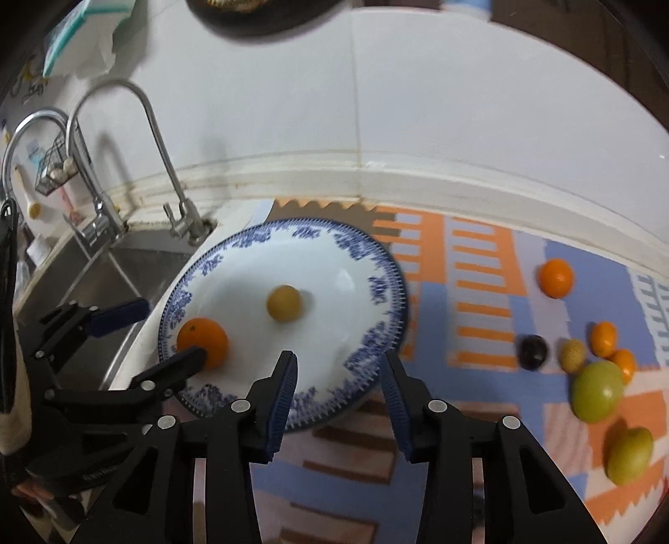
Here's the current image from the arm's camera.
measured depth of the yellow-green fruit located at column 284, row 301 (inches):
7.4
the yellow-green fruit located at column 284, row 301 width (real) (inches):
1.1
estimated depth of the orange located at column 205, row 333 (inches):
6.4
